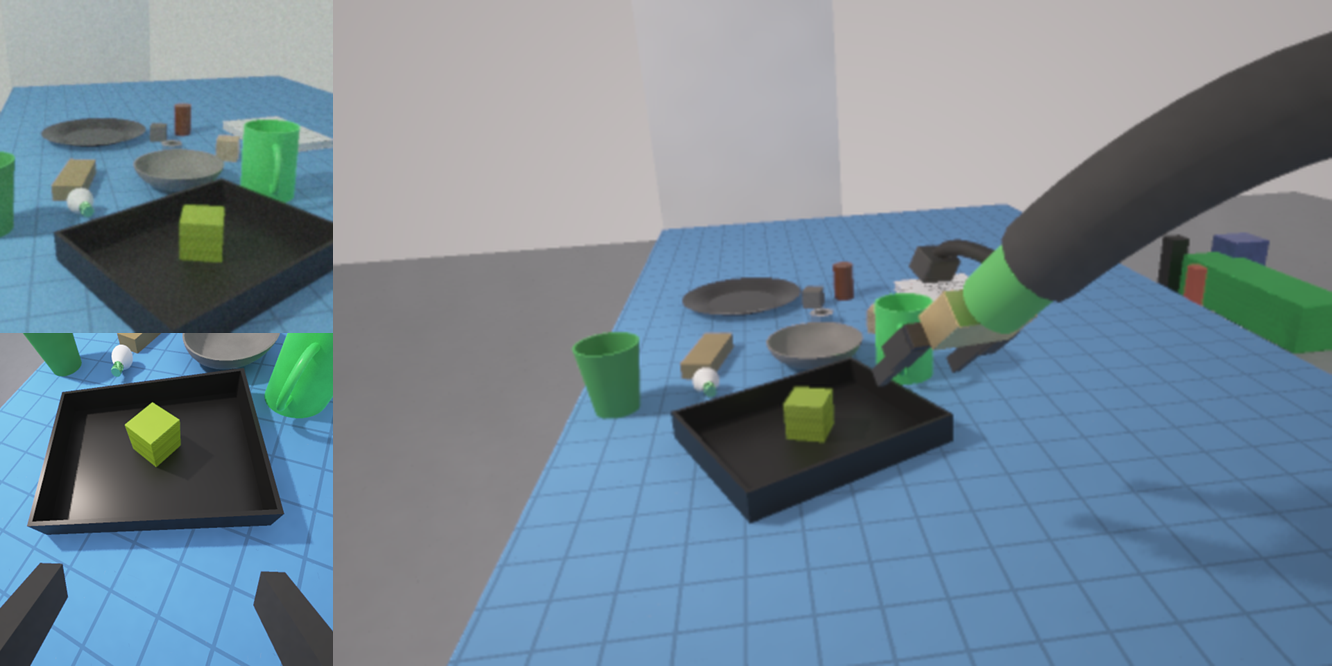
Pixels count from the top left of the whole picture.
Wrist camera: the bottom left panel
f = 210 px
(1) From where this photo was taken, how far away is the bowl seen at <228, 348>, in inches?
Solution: ~14in
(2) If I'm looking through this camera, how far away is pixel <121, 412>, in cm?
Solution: ~33cm
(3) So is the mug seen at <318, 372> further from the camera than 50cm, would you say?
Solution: nope
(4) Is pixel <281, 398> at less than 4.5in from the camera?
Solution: nope
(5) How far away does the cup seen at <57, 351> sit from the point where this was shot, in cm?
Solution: ~34cm
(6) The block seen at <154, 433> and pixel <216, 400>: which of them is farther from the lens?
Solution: pixel <216, 400>
